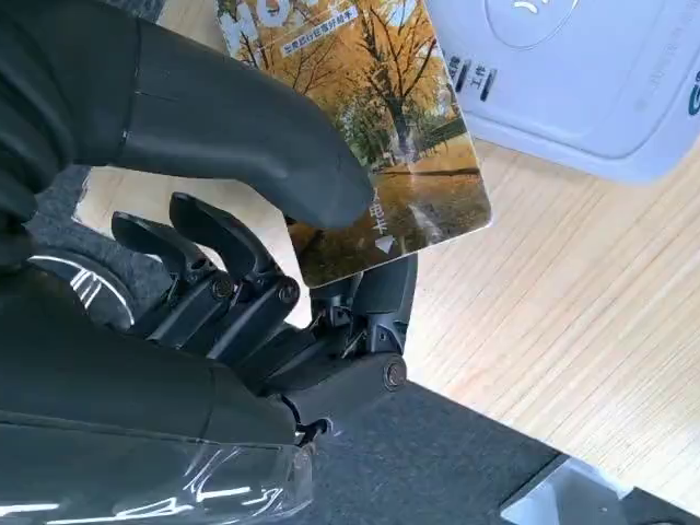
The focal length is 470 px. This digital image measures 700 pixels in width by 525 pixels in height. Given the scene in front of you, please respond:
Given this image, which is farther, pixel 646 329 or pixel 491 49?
pixel 646 329

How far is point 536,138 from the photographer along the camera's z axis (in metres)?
0.15

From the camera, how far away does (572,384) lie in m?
0.23

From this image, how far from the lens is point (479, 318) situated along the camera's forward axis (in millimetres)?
205

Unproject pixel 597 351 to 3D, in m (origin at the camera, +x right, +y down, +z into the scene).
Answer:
(0.118, 0.043, 0.221)

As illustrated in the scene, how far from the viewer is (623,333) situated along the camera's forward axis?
217 millimetres

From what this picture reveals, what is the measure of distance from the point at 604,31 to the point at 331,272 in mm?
113

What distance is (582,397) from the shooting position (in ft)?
0.77

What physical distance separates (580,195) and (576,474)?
148.0 centimetres

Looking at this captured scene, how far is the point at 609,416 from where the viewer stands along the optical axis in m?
0.24

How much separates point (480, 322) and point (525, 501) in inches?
57.78

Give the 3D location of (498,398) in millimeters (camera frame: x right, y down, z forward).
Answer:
(73, 67, 231)

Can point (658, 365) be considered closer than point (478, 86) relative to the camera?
No

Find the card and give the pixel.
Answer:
(391, 131)

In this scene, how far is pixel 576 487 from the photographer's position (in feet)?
4.52

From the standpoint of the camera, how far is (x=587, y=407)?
0.786 feet

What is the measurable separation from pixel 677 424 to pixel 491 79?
224mm

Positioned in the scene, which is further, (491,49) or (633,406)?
(633,406)

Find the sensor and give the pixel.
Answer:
(597,76)
